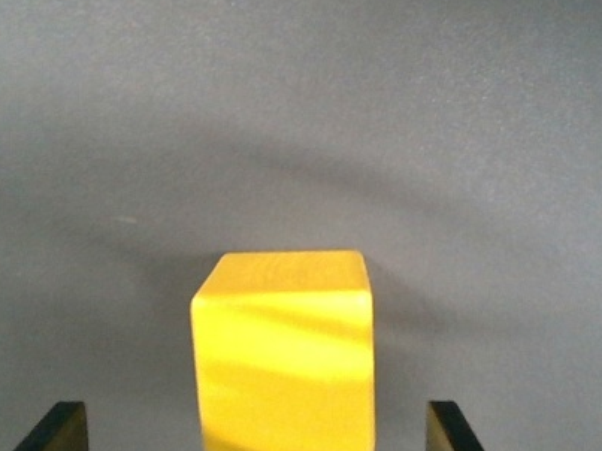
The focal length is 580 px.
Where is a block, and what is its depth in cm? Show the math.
Pixel: (284, 360)
Opposite edges: (195, 357), (373, 354)
Size in pixels = √((373 − 195)² + (357 − 354)²) = 178 px
Physical size ≈ 4.8 cm
Depth = focal length × physical size / size in pixels = 580 × 4.8 / 178 = 15.6 cm
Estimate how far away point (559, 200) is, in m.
0.199
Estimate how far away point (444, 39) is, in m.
0.193
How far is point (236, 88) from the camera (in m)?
0.199
